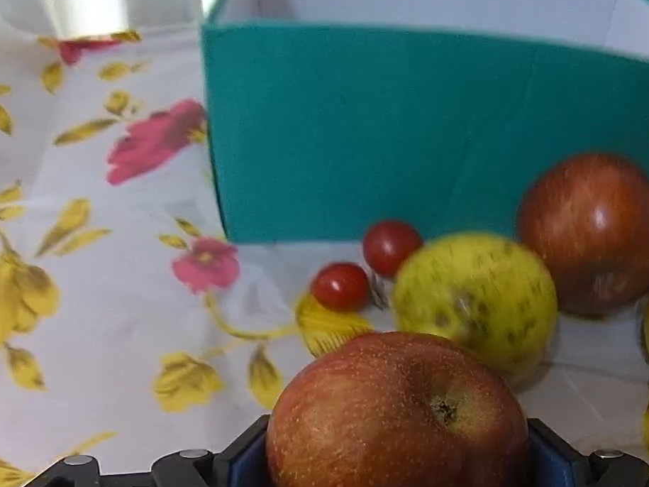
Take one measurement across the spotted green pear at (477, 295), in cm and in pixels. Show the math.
Actual size ~ 5.8 cm
Endpoints: (405, 260), (553, 332)
Size in pixels = sqrt((553 - 405)**2 + (332 - 260)**2) = 165 px
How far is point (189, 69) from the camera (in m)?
0.364
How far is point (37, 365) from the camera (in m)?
0.188
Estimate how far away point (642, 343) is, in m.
0.233
